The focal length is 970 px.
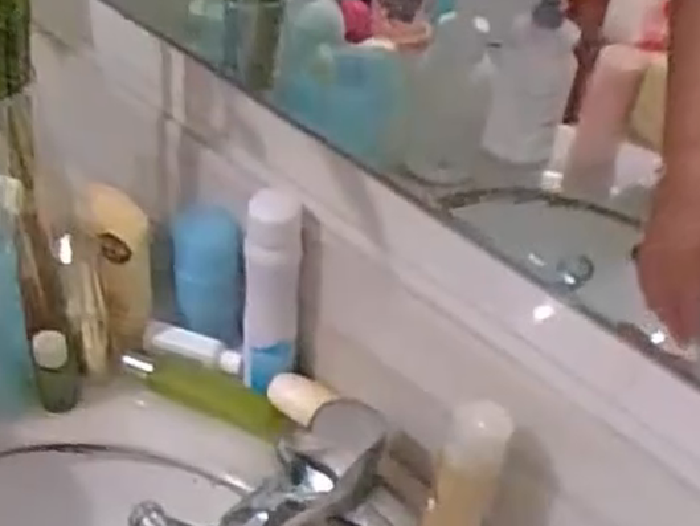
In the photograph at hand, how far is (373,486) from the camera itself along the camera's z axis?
25.75 inches

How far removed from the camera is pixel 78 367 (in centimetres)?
68.8

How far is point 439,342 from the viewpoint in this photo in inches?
23.23

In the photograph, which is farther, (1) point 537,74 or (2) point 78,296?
(1) point 537,74

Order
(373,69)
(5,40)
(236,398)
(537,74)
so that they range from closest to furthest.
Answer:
(5,40)
(236,398)
(373,69)
(537,74)

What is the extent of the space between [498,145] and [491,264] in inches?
19.90

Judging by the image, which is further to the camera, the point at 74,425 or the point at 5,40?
the point at 74,425

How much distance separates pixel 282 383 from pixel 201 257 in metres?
0.108

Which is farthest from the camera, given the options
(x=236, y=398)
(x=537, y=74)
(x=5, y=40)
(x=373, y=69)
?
(x=537, y=74)

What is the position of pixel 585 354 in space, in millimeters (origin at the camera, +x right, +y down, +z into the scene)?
(125, 49, 521)

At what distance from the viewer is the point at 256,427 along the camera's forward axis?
0.684 metres

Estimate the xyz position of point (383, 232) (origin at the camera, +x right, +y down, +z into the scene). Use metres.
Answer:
(0.019, -0.017, 0.588)

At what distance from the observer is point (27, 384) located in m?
0.686

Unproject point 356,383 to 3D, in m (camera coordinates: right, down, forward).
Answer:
(0.004, 0.084, 0.666)

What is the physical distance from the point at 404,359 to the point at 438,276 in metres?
0.080

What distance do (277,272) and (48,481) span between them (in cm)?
24.4

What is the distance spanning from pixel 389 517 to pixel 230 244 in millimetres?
219

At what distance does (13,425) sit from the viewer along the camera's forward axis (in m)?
0.680

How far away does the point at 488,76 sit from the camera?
0.942 meters

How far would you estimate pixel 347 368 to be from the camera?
2.189ft

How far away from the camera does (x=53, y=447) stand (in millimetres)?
697

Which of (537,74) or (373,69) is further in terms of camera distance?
(537,74)

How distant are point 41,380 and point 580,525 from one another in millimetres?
386
